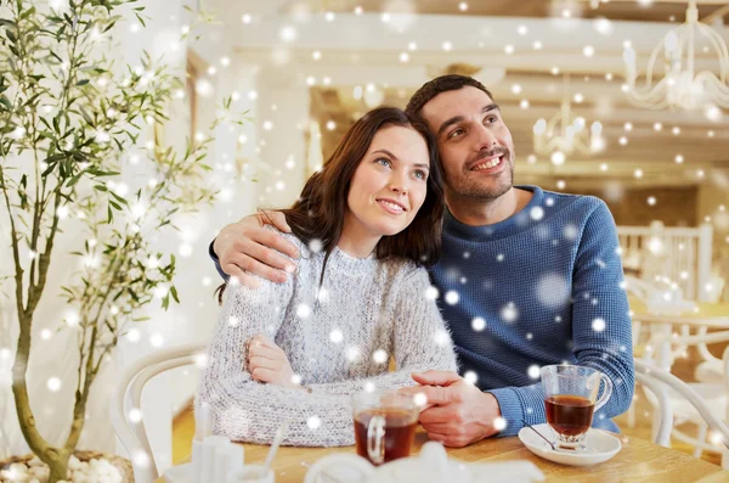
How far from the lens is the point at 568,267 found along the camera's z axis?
1384mm

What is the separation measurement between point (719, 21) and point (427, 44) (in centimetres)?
225

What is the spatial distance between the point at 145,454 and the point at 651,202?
12.6 metres

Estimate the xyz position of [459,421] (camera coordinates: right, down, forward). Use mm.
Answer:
(139, 261, 987)

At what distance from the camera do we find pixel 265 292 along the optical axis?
1190 millimetres

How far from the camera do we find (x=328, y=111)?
752cm

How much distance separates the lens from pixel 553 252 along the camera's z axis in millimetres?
1402

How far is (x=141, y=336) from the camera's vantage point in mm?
2334

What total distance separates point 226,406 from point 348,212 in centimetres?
51

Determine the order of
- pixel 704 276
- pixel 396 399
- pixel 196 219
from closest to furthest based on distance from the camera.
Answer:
pixel 396 399, pixel 196 219, pixel 704 276

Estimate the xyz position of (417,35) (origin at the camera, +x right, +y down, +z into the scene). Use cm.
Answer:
(34, -131, 434)

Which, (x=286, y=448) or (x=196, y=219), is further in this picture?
(x=196, y=219)

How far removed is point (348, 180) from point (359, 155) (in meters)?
0.06

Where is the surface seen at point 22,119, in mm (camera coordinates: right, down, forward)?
(-834, -296, 1656)

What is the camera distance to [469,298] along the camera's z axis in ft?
4.68

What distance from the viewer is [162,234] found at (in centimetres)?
245

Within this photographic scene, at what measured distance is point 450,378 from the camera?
105cm

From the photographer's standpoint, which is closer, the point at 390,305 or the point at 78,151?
the point at 390,305

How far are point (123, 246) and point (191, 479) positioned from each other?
54.3 inches

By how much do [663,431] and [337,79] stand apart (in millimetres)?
4509

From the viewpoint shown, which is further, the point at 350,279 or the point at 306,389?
the point at 350,279

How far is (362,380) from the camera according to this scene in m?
1.15

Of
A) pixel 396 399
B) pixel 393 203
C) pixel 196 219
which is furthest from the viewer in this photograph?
pixel 196 219
